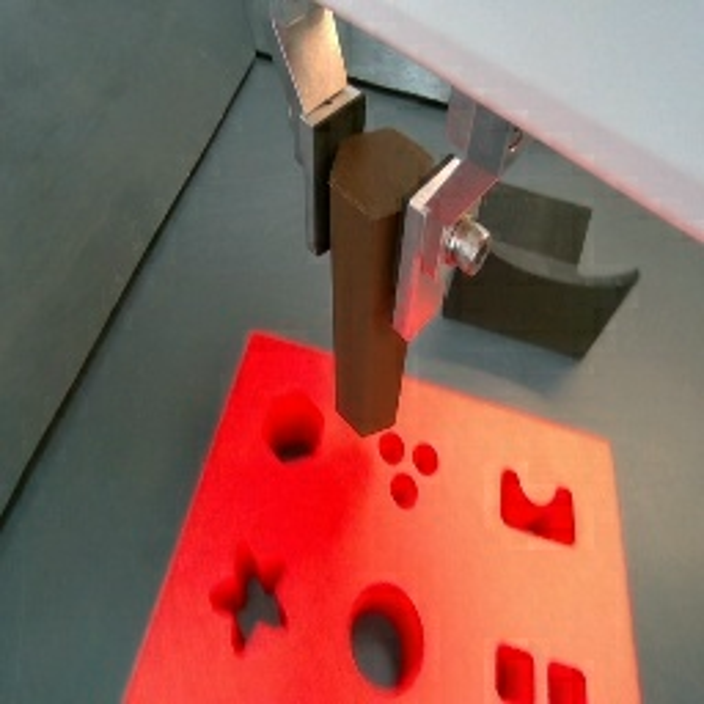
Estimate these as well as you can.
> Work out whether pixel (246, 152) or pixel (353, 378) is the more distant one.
Pixel (246, 152)
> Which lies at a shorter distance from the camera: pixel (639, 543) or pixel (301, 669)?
Pixel (301, 669)
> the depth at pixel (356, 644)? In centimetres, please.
~24.0 cm
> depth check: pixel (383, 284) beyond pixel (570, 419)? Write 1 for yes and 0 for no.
0
